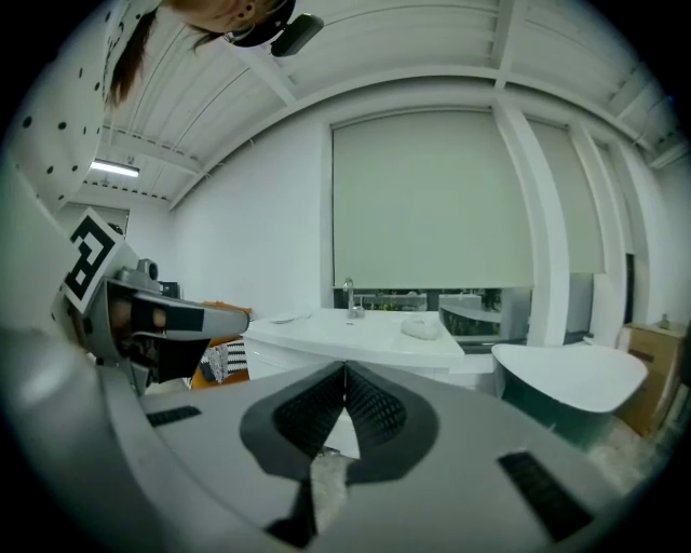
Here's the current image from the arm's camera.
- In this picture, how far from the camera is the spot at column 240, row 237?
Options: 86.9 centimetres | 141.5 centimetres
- 141.5 centimetres
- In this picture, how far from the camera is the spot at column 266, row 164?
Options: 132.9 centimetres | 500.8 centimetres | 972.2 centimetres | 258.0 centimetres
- 132.9 centimetres
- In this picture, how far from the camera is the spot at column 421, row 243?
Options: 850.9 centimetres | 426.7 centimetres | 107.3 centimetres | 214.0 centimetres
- 107.3 centimetres
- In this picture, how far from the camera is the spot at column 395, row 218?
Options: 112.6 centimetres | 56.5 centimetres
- 112.6 centimetres
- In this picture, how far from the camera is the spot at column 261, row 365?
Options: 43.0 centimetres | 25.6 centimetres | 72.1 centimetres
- 72.1 centimetres
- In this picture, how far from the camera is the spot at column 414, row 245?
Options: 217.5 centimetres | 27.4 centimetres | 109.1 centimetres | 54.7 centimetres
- 109.1 centimetres
